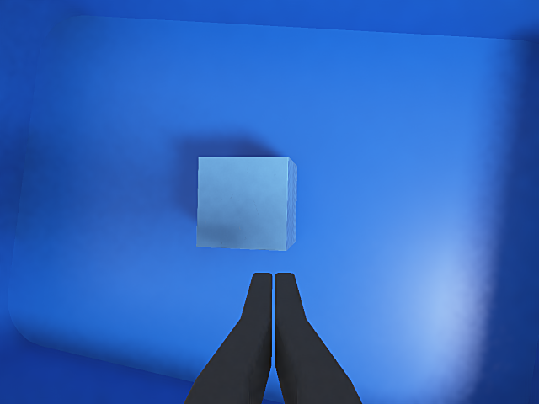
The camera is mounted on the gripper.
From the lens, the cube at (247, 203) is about sixteen centimetres away.
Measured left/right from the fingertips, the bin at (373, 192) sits five centimetres right.
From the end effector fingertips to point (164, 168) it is twelve centimetres.
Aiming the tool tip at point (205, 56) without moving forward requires four centimetres left and eight centimetres up.
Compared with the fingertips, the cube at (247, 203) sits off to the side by one centimetre left.
